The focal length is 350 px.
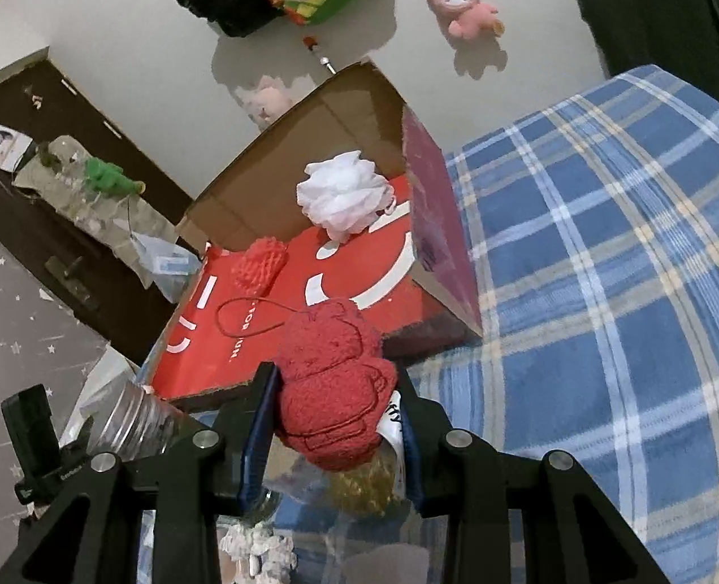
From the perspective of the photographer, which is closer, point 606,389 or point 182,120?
point 606,389

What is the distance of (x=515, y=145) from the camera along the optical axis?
0.291 m

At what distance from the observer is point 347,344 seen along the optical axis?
0.113m

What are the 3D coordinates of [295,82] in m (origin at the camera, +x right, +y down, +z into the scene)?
(-0.215, -0.749, 1.073)

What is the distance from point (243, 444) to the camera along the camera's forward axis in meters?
0.073

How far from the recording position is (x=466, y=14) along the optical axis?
0.751 m

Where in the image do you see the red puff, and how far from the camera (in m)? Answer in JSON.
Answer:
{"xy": [260, 264], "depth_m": 0.407}

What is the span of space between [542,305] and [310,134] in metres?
0.312

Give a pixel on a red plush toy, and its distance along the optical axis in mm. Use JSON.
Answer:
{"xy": [333, 374], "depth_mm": 103}

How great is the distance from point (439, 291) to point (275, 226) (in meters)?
0.357

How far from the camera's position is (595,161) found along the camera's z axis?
0.681ft

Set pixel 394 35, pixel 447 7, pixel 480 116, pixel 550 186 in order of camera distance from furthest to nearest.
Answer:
pixel 480 116
pixel 394 35
pixel 447 7
pixel 550 186

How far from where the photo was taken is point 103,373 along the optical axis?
89.5 cm

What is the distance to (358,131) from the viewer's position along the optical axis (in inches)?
14.23

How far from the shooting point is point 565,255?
0.615 ft

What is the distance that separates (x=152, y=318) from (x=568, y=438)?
4.525 ft

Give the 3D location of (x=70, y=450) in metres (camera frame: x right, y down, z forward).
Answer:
(-0.319, 0.186, 0.262)

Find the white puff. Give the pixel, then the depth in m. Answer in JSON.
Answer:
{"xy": [342, 200], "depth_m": 0.345}

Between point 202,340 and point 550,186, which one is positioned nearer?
point 550,186

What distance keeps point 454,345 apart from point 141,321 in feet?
4.208
